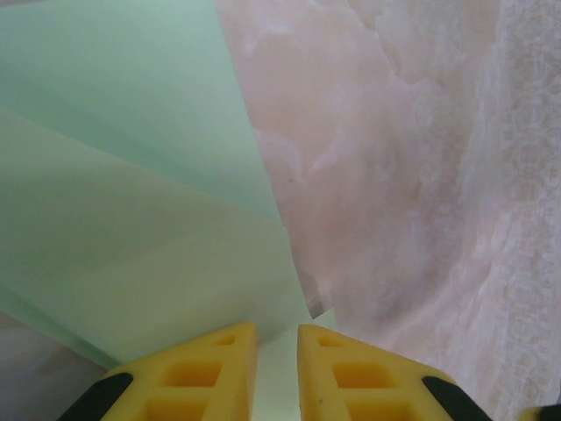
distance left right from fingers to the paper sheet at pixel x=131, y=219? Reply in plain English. It's 3.1 centimeters left.
